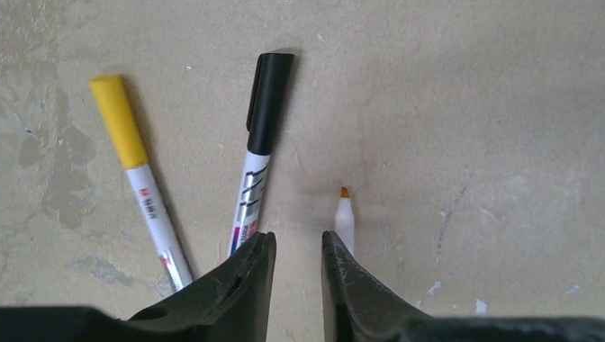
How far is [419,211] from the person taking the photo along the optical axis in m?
0.16

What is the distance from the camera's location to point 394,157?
0.16m

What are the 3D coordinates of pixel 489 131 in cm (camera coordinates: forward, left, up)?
(14.4, -7.1, 1.5)

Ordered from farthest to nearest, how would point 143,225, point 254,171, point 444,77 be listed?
1. point 143,225
2. point 254,171
3. point 444,77

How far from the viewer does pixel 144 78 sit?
0.17m

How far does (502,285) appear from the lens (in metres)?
0.16

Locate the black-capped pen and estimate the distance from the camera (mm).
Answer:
[252,181], 165 mm

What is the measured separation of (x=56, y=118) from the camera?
0.19 meters

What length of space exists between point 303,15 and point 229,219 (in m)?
0.10

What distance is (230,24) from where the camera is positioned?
6.11 inches

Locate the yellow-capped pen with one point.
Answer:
(146, 184)

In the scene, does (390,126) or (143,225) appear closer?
(390,126)

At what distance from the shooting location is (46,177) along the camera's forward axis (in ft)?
0.67

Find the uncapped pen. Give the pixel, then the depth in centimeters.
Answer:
[345,220], 16.5 centimeters

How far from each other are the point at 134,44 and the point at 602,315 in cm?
22.8

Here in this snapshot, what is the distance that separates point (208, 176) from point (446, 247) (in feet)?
0.36

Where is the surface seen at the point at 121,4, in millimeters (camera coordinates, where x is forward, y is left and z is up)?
(164, 75, 69)

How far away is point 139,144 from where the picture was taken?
179 millimetres

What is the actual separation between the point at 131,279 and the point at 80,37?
124mm
